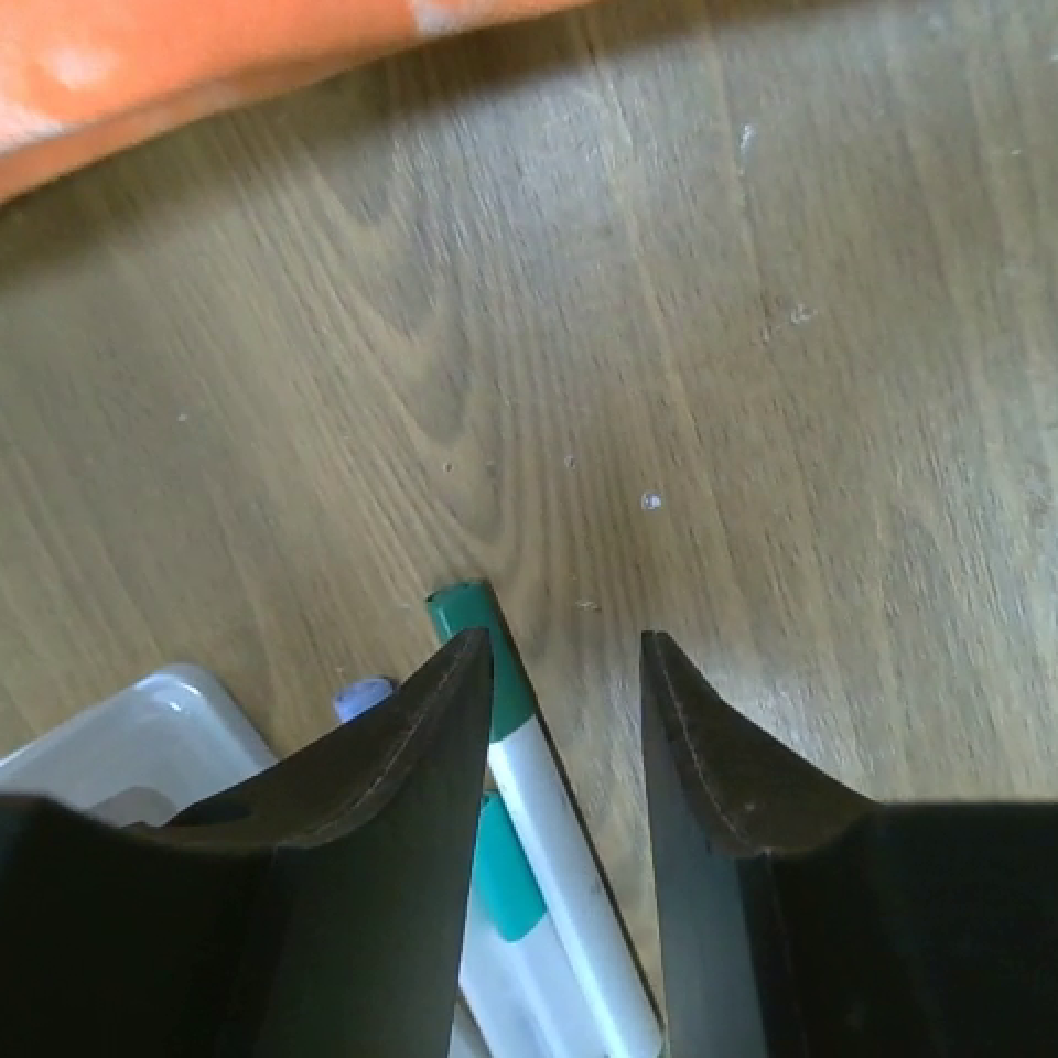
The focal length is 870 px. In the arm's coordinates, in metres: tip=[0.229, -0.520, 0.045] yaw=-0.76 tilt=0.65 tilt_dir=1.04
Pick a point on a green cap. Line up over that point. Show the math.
Green cap: pixel (459, 607)
Going straight down, the gripper lands at: (588, 606)
Offset right in the image ≈ -0.025 m
Offset up in the image ≈ 0.000 m
Image right, in the arm's axes = (cos(yaw), sin(yaw)) = (cos(-0.76), sin(-0.76)) = (0.725, -0.689)
Image up, in the arm's axes = (-sin(yaw), cos(yaw)) = (0.689, 0.725)
Move = offset right · image right + offset up · image up = -0.025 · (0.725, -0.689) + 0.000 · (0.689, 0.725) = (-0.018, 0.017) m
New position = tip + move = (0.229, -0.520) + (-0.018, 0.017) = (0.211, -0.503) m
Length of the move = √((-0.018)² + 0.017²) = 0.025 m
Lined up before moving (within 0.02 m)? 0.025 ≥ 0.02, so no
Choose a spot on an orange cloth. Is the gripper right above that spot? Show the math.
Orange cloth: pixel (14, 93)
Going straight down, the gripper lands at: (588, 606)
Offset right in the image ≈ -0.076 m
Offset up in the image ≈ 0.088 m
Image right, in the arm's axes = (cos(yaw), sin(yaw)) = (cos(-0.76), sin(-0.76)) = (0.725, -0.689)
Image up, in the arm's axes = (-sin(yaw), cos(yaw)) = (0.689, 0.725)
Move = offset right · image right + offset up · image up = -0.076 · (0.725, -0.689) + 0.088 · (0.689, 0.725) = (0.006, 0.116) m
New position = tip + move = (0.229, -0.520) + (0.006, 0.116) = (0.235, -0.404) m
Length of the move = √(0.006² + 0.116²) = 0.116 m
Lined up (within 0.02 m)? 0.116 ≥ 0.02, so no
